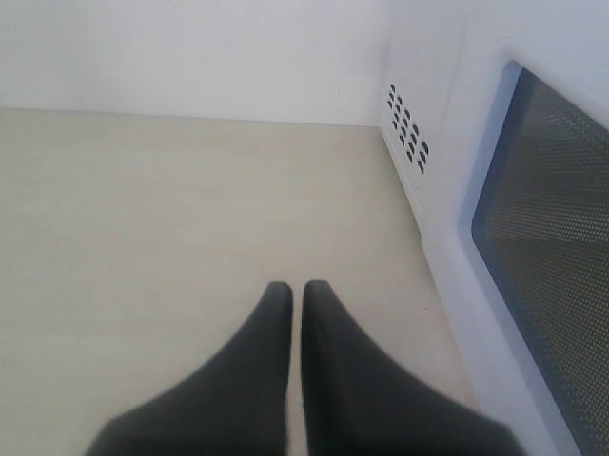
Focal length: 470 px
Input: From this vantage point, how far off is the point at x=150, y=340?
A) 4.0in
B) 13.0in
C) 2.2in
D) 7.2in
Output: B
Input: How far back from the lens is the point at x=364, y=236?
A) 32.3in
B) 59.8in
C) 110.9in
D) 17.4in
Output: D
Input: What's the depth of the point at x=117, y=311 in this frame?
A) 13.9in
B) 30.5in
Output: A
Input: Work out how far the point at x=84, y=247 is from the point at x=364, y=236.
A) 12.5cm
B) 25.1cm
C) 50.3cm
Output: B
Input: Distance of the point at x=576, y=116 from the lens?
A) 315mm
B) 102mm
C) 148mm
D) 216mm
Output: D
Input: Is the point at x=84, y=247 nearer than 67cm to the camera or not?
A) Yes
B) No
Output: A
